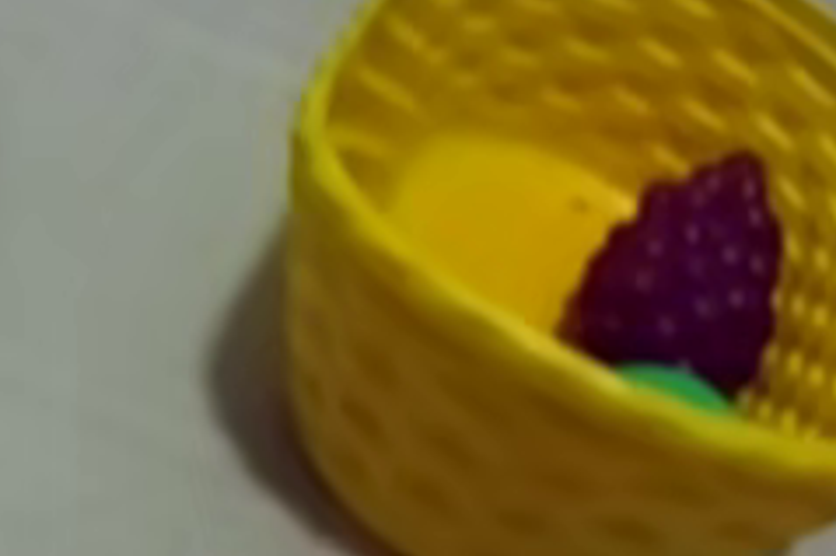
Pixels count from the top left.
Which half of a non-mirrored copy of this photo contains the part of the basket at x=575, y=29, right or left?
right

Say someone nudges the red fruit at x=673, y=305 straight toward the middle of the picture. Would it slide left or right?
left

